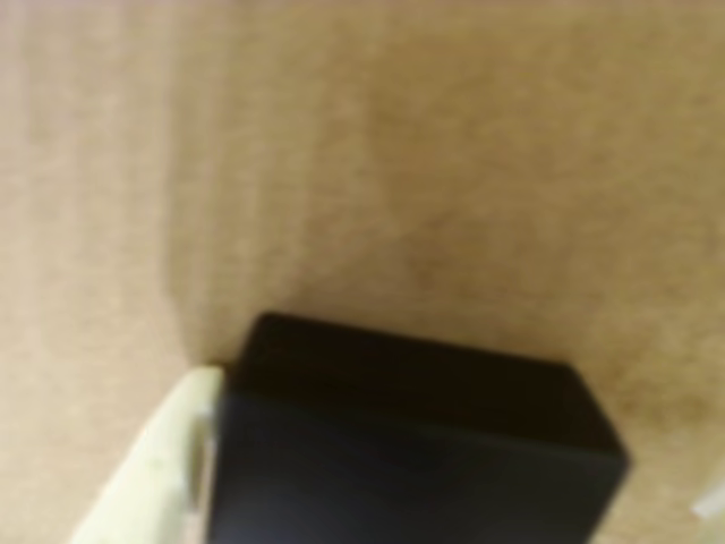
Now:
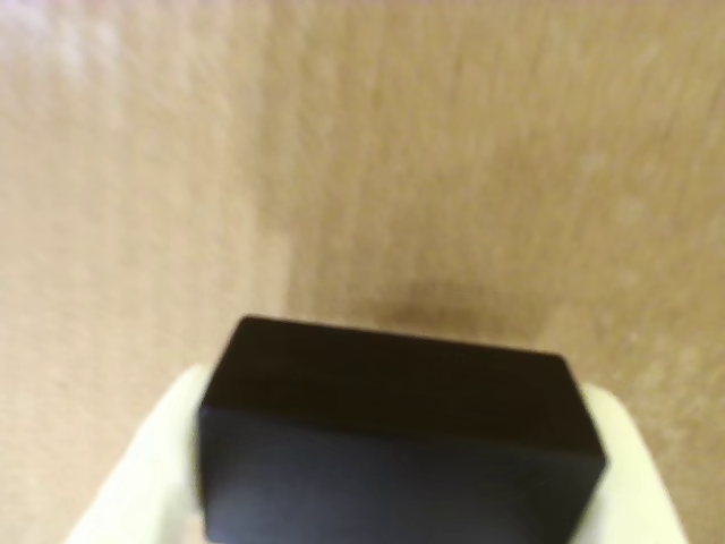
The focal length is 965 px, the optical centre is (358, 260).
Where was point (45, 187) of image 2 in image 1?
out of view
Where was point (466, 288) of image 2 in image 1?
[532, 181]
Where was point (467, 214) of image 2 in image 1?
[546, 70]
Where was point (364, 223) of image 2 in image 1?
[392, 80]
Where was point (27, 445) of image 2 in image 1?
out of view
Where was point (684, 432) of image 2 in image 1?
out of view
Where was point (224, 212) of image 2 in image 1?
[181, 55]
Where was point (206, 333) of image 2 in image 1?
[150, 240]
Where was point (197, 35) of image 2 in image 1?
out of view
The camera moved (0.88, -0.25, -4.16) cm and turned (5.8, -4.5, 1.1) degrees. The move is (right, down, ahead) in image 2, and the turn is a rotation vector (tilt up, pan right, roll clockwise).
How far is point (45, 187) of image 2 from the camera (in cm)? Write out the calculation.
Same point in image 1: out of view, so can't triangulate
Estimated depth ≈ 12.7 cm
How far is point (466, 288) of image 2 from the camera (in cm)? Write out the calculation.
Same point in image 1: (532, 181)
Lens distortion: small
With the camera's turn undone = (532, 181) rotated by (-5.8, 4.5, -1.1) degrees = (610, 274)
Disparity in x = 610 − 466 = 144 px
Pixels from centre = 610 − 358 = 252 px
Depth = (focal length × move right − pixels from centre × move ahead) / disparity = (965 × 0.88 − 252 × (-4.16)) / 144 = (849.2 − (-1048.32)) / 144 = 1897.52 / 144 = 13.2 cm
